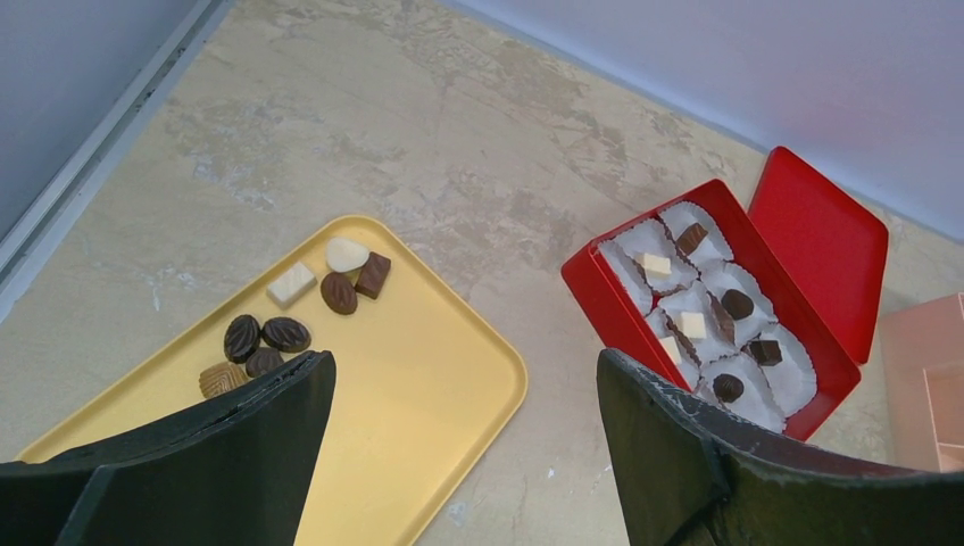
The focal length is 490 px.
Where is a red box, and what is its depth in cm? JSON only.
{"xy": [821, 283], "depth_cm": 60.0}
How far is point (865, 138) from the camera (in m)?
0.65
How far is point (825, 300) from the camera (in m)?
0.59
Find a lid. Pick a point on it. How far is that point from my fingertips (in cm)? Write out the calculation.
Where the fingertips would meet: pixel (463, 360), depth ~ 14.8 cm
Lid: pixel (824, 236), depth ~ 63.7 cm
Forward = object depth - fingertip depth = 63.7 - 14.8 = 48.9 cm
Right of the fingertips ~ 45.0 cm
Down from the fingertips ~ -8.0 cm
Distance = sqrt(forward**2 + right**2 + down**2) = sqrt(48.9**2 + 45.0**2 + (-8.0)**2) = 66.9 cm
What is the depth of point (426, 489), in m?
0.37
